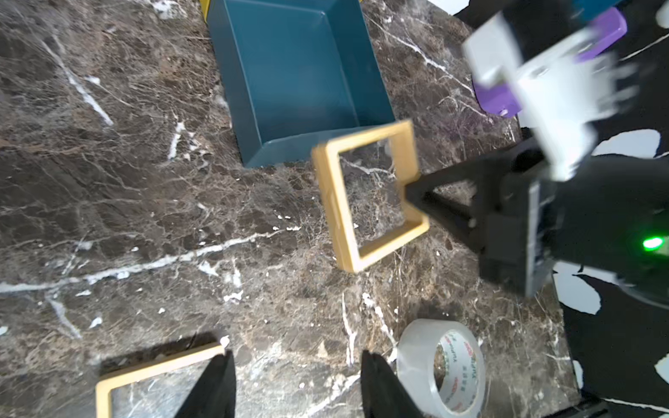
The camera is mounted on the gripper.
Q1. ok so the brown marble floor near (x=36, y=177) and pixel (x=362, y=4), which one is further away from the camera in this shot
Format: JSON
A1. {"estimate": "pixel (x=362, y=4)"}

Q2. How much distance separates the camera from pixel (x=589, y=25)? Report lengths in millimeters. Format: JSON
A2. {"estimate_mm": 145}

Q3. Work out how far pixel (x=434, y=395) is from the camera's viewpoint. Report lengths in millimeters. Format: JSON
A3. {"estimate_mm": 318}

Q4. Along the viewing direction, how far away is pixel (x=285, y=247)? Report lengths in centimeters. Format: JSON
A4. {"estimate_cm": 30.4}

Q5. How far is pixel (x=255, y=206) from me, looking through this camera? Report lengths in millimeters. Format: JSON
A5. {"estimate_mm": 294}

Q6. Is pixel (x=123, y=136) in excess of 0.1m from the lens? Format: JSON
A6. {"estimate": true}

